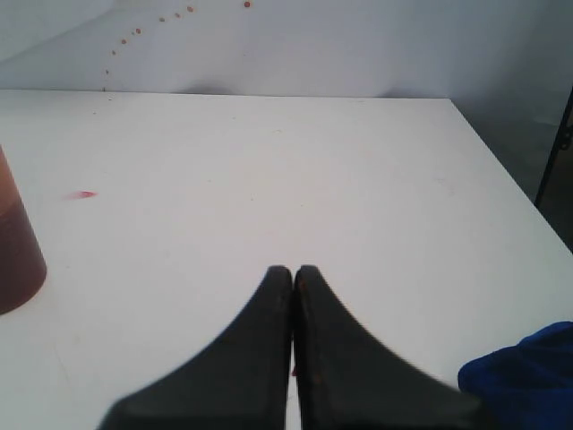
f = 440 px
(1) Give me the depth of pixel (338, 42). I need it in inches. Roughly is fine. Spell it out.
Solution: twenty-eight inches
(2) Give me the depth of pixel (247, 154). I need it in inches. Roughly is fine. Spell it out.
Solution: twenty-two inches
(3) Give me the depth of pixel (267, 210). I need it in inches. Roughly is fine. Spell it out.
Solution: eighteen inches
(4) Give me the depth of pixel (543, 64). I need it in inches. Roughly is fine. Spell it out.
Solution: twenty-nine inches
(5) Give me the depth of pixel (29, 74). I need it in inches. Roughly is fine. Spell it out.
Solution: twenty-eight inches
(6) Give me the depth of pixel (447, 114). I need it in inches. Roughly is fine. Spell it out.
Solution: twenty-eight inches
